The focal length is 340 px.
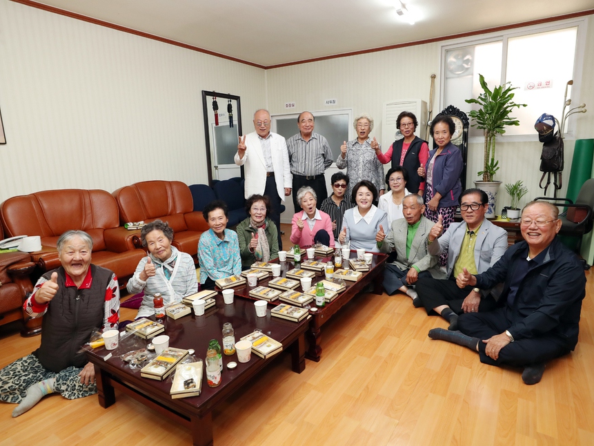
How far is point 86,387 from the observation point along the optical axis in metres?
1.93

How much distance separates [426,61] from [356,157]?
2.21m

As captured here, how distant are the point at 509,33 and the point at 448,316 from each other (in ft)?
13.0

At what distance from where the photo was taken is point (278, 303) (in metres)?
2.17

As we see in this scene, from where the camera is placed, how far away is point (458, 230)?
2787mm

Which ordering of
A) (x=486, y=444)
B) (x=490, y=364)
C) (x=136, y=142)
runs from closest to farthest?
(x=486, y=444)
(x=490, y=364)
(x=136, y=142)

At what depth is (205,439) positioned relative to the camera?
56.4 inches

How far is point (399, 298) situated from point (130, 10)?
13.0 ft

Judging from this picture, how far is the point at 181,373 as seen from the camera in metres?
1.47

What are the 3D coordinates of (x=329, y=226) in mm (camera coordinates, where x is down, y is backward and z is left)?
(37, -3382, -319)

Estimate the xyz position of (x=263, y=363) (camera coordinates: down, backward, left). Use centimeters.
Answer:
(66, -161, 15)

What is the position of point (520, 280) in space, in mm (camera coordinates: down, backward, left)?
(361, -2144, -1399)

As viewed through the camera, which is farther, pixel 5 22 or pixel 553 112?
pixel 553 112

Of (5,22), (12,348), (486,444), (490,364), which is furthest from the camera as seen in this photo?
(5,22)

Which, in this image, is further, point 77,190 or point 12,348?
point 77,190

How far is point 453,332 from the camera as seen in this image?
2.35m

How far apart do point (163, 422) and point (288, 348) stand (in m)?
0.80

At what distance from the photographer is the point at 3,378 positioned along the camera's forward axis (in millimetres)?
1877

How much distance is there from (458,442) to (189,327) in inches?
56.2

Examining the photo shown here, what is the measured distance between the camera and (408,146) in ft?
12.2

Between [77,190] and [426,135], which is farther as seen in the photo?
[426,135]

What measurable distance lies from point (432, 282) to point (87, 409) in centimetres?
247

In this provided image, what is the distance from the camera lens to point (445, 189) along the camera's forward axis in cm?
329
